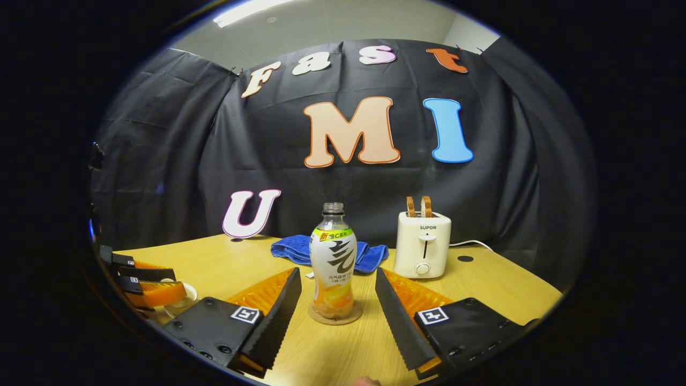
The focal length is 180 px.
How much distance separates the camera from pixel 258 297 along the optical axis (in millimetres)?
92

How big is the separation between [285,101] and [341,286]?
92.2cm

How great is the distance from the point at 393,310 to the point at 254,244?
2.258ft

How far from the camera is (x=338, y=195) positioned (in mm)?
700

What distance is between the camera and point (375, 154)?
24.57 inches

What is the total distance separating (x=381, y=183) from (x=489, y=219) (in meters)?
0.486

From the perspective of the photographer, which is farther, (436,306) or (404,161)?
(404,161)

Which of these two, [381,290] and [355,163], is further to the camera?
[355,163]

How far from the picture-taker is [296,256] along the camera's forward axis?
495 mm

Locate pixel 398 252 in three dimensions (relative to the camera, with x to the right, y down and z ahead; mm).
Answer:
(137, 157, 393)

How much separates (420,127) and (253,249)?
0.840m

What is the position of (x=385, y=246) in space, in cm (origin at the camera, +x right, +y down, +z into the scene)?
(15.0, 20.1, 57.3)

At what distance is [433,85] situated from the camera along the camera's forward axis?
0.518 meters

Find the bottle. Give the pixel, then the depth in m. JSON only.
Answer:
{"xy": [333, 261], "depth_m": 0.208}

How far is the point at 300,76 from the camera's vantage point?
2.278 feet

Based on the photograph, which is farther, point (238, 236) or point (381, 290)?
point (238, 236)

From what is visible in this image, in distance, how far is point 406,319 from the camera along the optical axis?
66 millimetres

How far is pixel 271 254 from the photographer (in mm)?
536

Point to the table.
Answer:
(498, 289)
